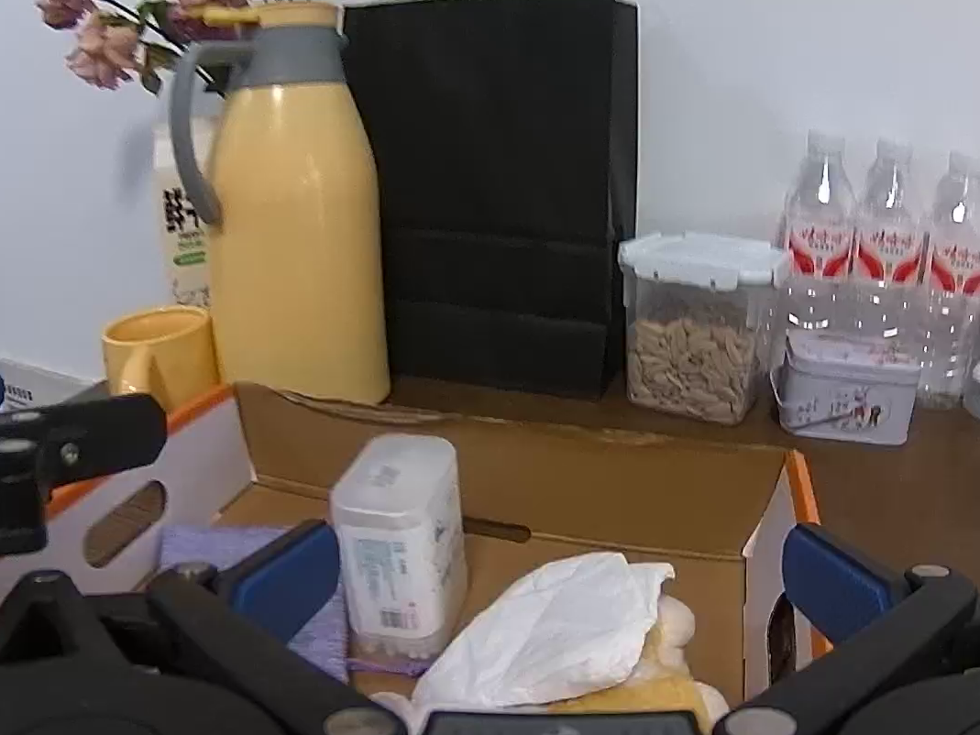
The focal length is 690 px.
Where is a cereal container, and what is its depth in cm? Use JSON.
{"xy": [701, 297], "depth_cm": 49.5}
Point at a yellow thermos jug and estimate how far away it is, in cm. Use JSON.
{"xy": [289, 198], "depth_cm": 43.9}
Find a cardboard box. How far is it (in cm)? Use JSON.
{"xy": [248, 455], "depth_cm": 40.4}
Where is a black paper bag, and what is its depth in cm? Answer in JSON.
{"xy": [498, 107], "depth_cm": 51.4}
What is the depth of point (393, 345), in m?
0.600
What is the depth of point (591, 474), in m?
0.355
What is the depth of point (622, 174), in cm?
53.2
